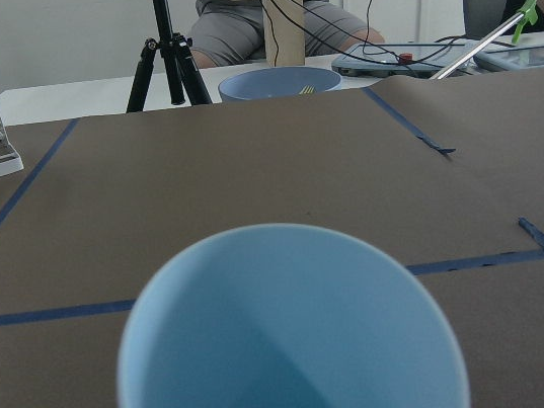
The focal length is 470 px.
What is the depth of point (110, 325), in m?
0.277
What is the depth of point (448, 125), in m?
0.506
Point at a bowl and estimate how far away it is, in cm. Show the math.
Location: (275, 81)
Opposite edges: (218, 88), (340, 74)
Size in the image = √((340 − 218)² + (88 − 74)²) = 123 px
True size ≈ 19.9 cm
Depth = focal length × true size / size in the image = 470 × 19.9 / 123 = 76.0 cm
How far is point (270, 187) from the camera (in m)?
0.414
